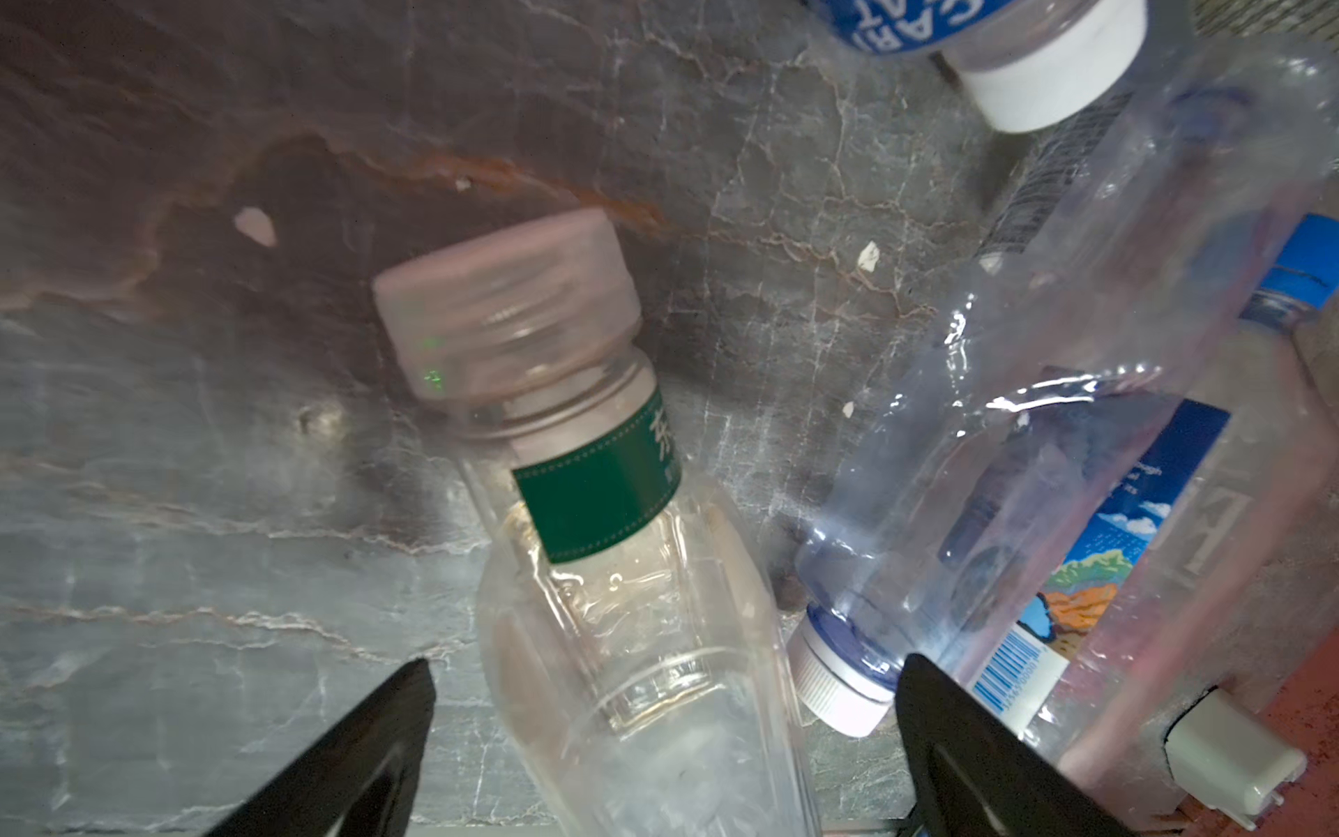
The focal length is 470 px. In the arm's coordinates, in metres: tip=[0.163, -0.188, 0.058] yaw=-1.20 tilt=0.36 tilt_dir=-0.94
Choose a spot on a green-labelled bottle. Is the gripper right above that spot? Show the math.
Green-labelled bottle: at (602, 478)
Where the gripper would land: (609, 539)
Error right in the picture: about -0.010 m
Error up in the picture: about 0.046 m
Picture right, in the arm's axes = (cos(yaw), sin(yaw)) = (cos(-1.20), sin(-1.20)) = (0.362, -0.932)
Picture up, in the arm's axes = (-sin(yaw), cos(yaw)) = (0.932, 0.362)
Move = error right * picture right + error up * picture up = -0.010 * (0.362, -0.932) + 0.046 * (0.932, 0.362) = (0.039, 0.026) m
Goal = tip + move = (0.163, -0.188) + (0.039, 0.026) = (0.202, -0.162) m
Distance to move = sqrt(0.039^2 + 0.026^2) = 0.047 m
Lined up (within 0.02 m)? 0.047 >= 0.02, so no
